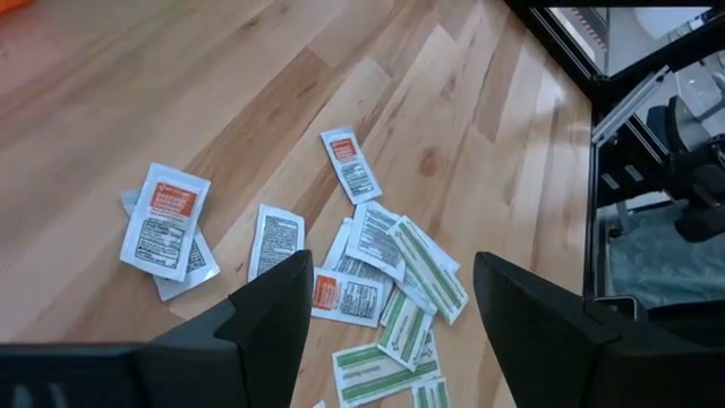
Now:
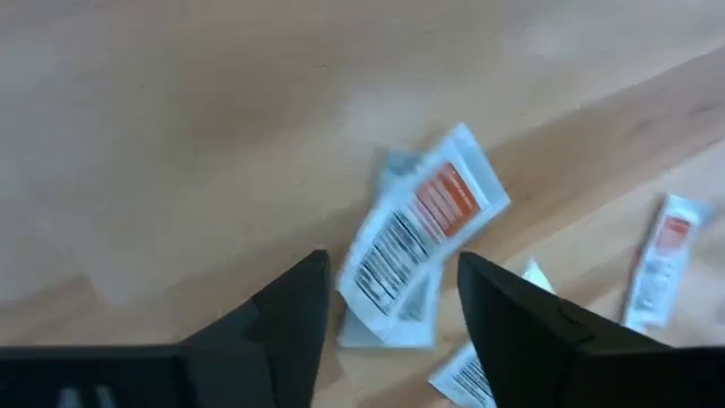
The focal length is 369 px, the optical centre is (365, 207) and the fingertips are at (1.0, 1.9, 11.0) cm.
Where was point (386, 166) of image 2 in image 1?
[126, 203]
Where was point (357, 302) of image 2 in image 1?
[146, 266]
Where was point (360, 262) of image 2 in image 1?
[136, 248]
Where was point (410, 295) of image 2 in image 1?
[187, 254]
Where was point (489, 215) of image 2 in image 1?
[204, 194]
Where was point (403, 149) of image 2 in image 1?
[131, 191]
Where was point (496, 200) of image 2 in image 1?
[203, 185]
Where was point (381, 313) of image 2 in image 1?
[171, 269]
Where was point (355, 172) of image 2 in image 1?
[110, 214]
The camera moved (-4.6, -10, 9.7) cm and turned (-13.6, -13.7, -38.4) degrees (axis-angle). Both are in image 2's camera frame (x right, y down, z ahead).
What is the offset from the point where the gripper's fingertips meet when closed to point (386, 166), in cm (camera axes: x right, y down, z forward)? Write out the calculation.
Match in image 1: (126, 203)
Lens distortion: small
Corrected for the turn = (126, 203) rotated by (13.6, 13.7, 38.4) degrees = (297, 7)
Shift in y = 7 − 166 = -159 px
Pixels from centre = 7 − 207 = -200 px
Depth = (focal length × move down − pixels from centre × move ahead) / shift = (369 × (-10) − (-200) × 9.7) / (-159) = (-3690 − (-1940)) / (-159) = -1750 / (-159) = 11.0 cm
Right of the camera = (x − centre x) × depth / focal length = (386 − 365) × 11.0 / 369 = 0.6 cm
Down from the camera = (y − centre y) × depth / focal length = (166 − 207) × 11.0 / 369 = -1.2 cm
From the fingertips = (right, down, depth) − fingertips = (0.6, -1.2, 11.0) − (1.0, 1.9, 11.0) = (-0.4, -3.1, 0.0) cm
Is that point where the fingertips would close? no
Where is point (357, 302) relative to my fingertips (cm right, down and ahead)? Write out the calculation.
Match in image 1: (146, 266)
Lens distortion: small
Corrected for the turn = (146, 266) rotated by (13.6, 13.7, 38.4) degrees = (279, 71)
Shift in y = 71 − 302 = -231 px
Pixels from centre = 71 − 207 = -136 px
Depth = (focal length × move down − pixels from centre × move ahead) / shift = (369 × (-10) − (-136) × 9.7) / (-231) = (-3690 − (-1319.2)) / (-231) = -2370.8 / (-231) = 10.3 cm
Right of the camera = (x − centre x) × depth / focal length = (357 − 365) × 10.3 / 369 = -0.2 cm
Down from the camera = (y − centre y) × depth / focal length = (302 − 207) × 10.3 / 369 = 2.7 cm
From the fingertips = (right, down, depth) − fingertips = (-0.2, 2.7, 10.3) − (1.0, 1.9, 11.0) = (-1.2, 0.8, -0.7) cm
Is that point where the fingertips would close? yes
